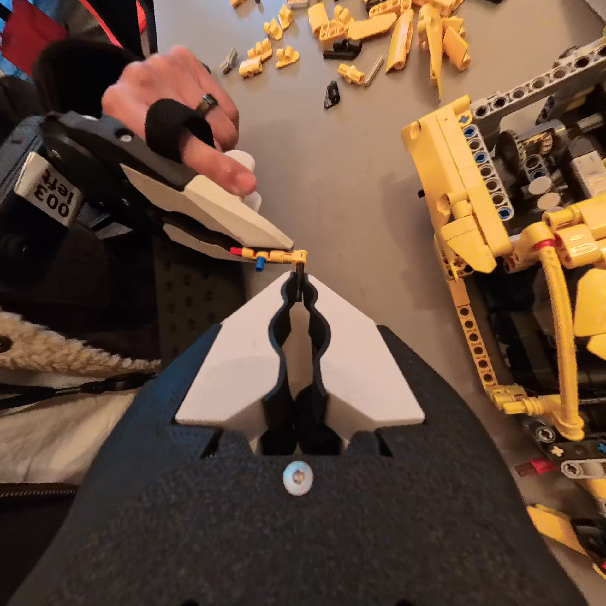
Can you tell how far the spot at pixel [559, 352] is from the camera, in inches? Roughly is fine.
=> Looks like 4 in.
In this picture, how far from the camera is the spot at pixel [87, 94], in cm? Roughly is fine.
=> Roughly 20 cm from the viewpoint.
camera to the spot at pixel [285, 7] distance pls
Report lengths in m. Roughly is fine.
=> Somewhere near 0.24 m.
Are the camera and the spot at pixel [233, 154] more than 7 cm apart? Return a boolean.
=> True
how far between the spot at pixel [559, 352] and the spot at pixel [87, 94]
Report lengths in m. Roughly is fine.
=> Roughly 0.34 m.
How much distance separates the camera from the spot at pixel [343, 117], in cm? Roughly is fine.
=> Depth: 21 cm.
